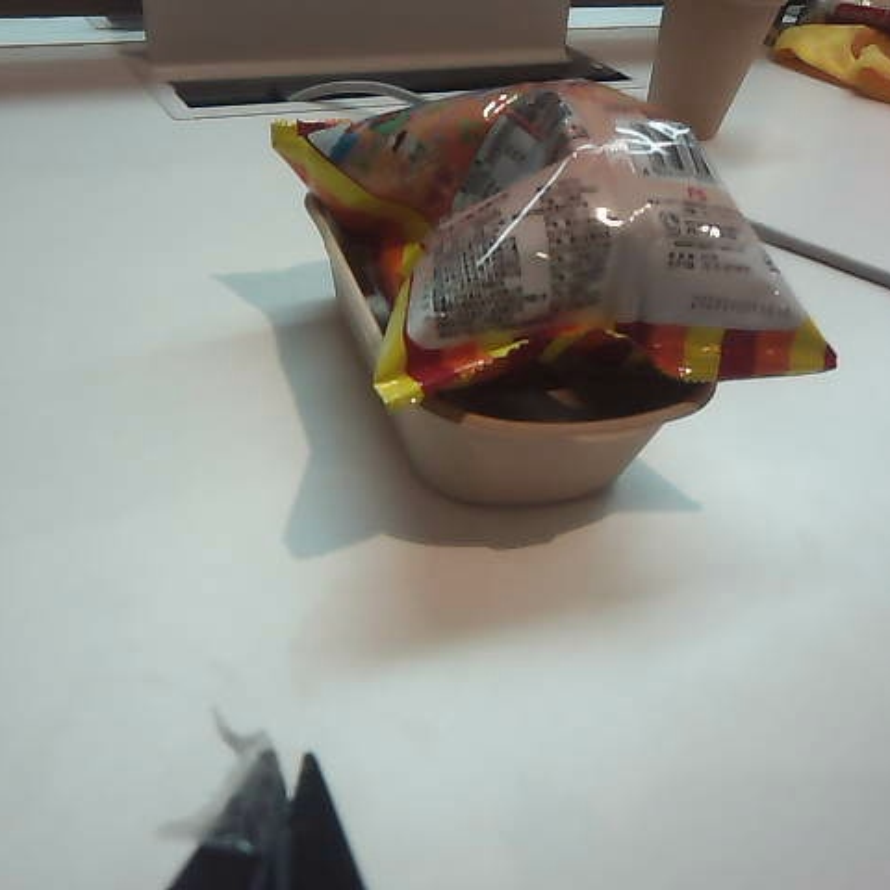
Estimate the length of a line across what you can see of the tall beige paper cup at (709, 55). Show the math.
True span ≈ 6.3 cm
Edge pixels: (660, 33), (746, 72)
Span in the image = √((746 − 660)² + (72 − 33)²) = 94 px
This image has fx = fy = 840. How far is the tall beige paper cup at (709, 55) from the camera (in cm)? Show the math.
Depth = focal length × true span ÷ span in the image = 840 × 6.3 ÷ 94 = 56.3 cm
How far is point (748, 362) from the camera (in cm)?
25.2
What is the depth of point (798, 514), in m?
0.30
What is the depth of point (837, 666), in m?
0.25
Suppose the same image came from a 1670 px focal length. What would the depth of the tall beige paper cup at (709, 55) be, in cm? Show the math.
Depth = focal length × true span ÷ span in the image = 1670 × 6.3 ÷ 94 = 111.9 cm
